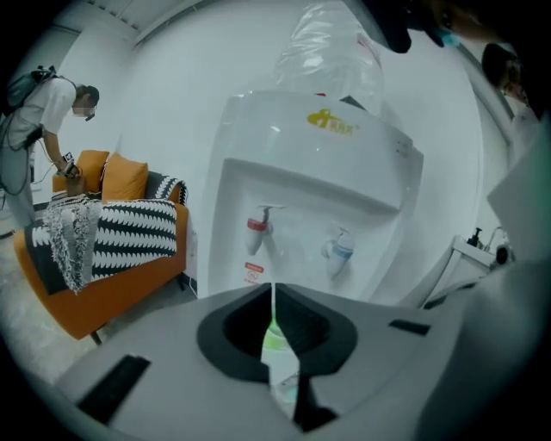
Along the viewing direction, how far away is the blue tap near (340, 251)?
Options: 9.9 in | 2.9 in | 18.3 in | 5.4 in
5.4 in

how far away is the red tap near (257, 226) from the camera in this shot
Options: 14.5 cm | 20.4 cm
14.5 cm

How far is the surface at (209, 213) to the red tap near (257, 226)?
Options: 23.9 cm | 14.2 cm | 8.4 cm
8.4 cm

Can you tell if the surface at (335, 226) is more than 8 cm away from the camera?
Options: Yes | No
Yes

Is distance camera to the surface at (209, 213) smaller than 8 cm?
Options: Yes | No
No

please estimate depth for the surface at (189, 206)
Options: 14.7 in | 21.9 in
21.9 in

